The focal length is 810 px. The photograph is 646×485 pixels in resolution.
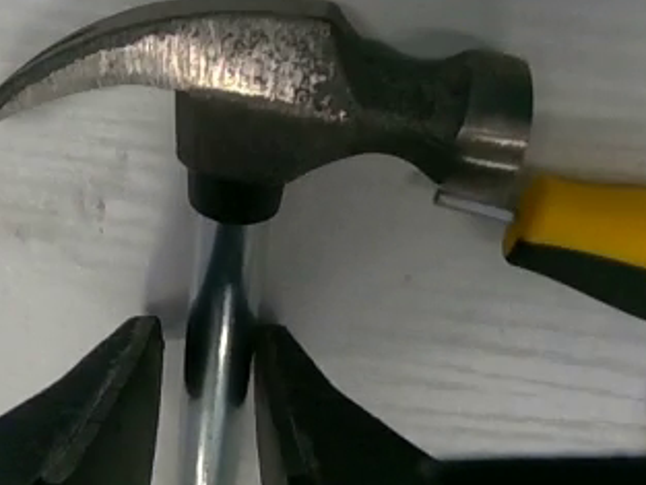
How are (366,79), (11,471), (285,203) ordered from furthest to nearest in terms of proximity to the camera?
(285,203), (366,79), (11,471)

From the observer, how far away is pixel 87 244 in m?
0.138

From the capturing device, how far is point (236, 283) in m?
0.131

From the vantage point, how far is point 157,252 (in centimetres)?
13.8

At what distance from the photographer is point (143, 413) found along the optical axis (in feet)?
0.388

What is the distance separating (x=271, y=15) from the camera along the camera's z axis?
10.7cm

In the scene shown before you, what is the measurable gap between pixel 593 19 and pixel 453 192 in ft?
0.101

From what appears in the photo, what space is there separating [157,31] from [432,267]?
6.0 cm

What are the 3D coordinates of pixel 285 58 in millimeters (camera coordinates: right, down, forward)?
(-5, -25, 108)

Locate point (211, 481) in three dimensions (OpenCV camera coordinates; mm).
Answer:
(-21, 46, 153)

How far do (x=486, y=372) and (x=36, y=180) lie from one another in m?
0.086

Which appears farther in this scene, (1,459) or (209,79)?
(209,79)

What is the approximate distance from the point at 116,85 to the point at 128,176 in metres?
0.016

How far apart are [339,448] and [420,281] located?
0.057 meters

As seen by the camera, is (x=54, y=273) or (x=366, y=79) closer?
(x=366, y=79)

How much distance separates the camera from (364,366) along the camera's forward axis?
149mm

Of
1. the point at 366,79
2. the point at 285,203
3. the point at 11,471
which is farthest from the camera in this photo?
the point at 285,203

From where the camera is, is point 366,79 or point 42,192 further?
point 42,192

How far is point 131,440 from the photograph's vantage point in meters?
0.106

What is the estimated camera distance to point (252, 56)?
108mm

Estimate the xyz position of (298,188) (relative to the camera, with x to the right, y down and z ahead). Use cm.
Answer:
(-0.4, -0.9, 13.0)

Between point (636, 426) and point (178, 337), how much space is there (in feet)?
0.281

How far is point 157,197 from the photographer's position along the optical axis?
5.24 inches
